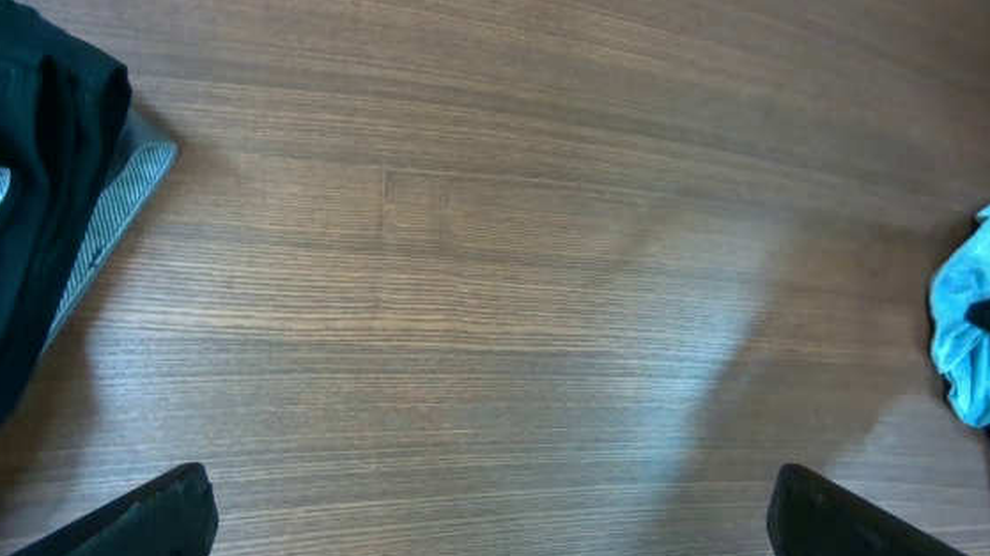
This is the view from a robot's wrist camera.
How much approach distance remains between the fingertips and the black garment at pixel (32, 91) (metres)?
about 0.147 m
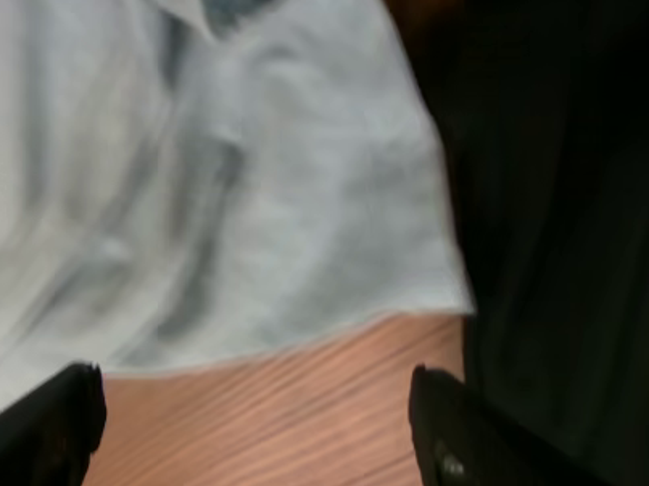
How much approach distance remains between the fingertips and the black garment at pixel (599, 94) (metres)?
about 0.066 m
